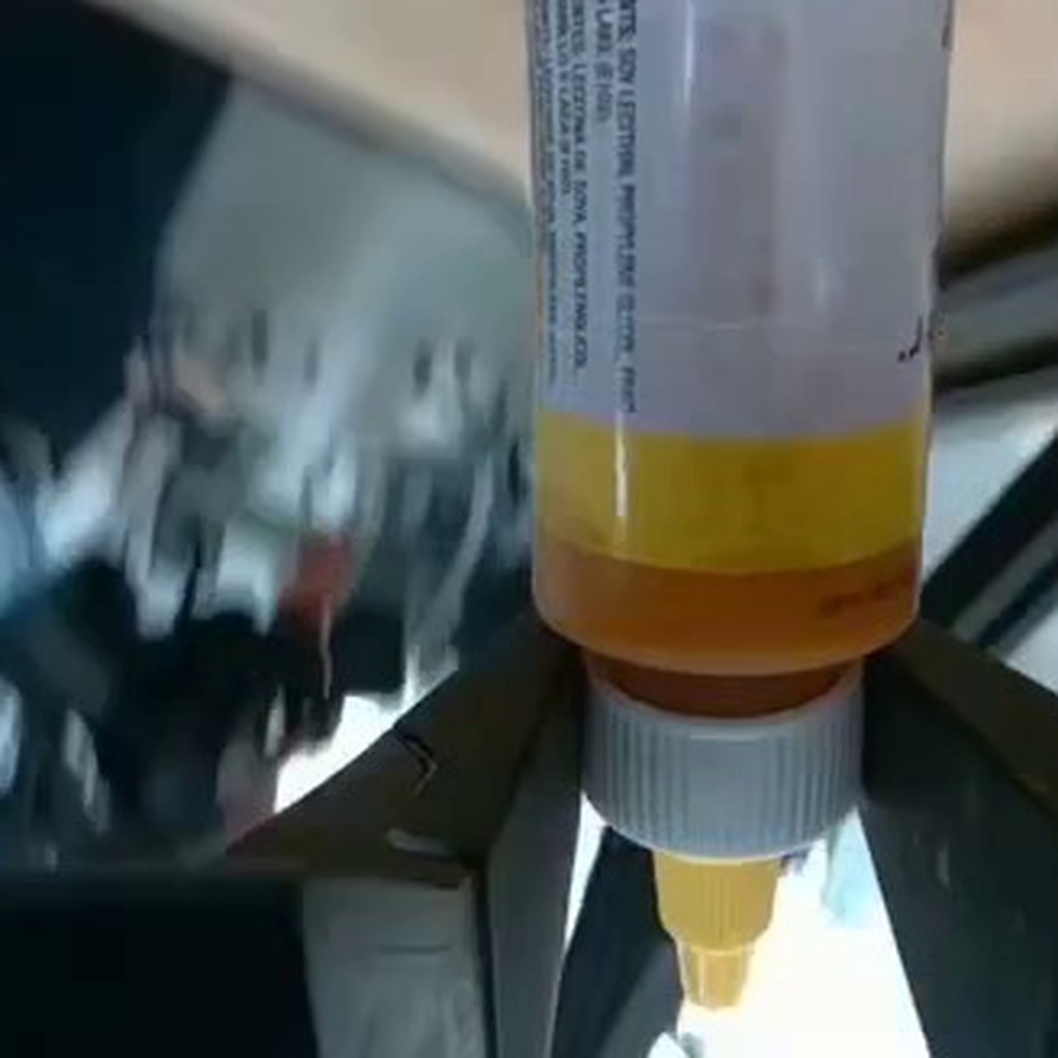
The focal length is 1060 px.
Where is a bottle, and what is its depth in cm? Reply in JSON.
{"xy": [737, 14], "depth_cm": 8.0}
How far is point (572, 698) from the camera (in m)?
0.087
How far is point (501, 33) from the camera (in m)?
0.276
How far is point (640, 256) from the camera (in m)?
0.087
